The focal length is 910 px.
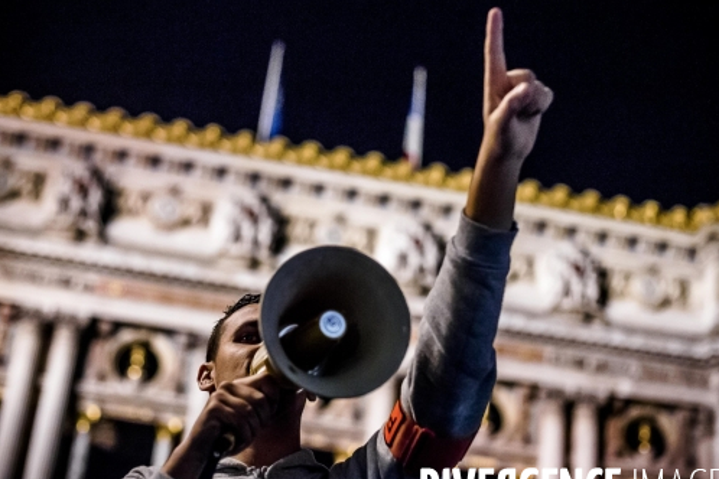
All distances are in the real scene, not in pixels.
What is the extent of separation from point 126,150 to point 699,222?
12.5 meters

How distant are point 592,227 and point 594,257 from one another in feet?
2.18

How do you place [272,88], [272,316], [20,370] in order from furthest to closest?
[272,88] > [20,370] > [272,316]

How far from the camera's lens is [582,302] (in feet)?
63.0

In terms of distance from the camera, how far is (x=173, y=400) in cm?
1788

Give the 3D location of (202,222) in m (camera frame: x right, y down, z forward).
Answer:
(-3.29, -0.35, 19.10)

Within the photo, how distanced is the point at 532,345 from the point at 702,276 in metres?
4.39

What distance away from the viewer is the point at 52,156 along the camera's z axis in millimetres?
19118

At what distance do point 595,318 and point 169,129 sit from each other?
9.85 m

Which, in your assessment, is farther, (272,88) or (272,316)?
(272,88)

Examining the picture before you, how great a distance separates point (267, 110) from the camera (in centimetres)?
2074

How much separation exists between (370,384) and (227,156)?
16.8 m

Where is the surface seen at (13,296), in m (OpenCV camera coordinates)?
(-6.75, 1.11, 17.79)

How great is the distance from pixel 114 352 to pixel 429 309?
16.4 m

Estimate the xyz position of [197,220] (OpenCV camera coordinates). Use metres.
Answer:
(-3.40, -0.41, 19.07)

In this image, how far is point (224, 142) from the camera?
62.9ft

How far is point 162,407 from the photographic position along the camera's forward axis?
1785 centimetres

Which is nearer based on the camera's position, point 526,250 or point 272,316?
point 272,316

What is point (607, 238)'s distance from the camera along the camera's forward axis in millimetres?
19954

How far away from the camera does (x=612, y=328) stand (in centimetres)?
1916

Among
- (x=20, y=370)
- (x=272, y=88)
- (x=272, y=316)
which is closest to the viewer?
(x=272, y=316)

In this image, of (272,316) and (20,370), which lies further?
(20,370)

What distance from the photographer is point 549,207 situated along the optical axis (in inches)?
776
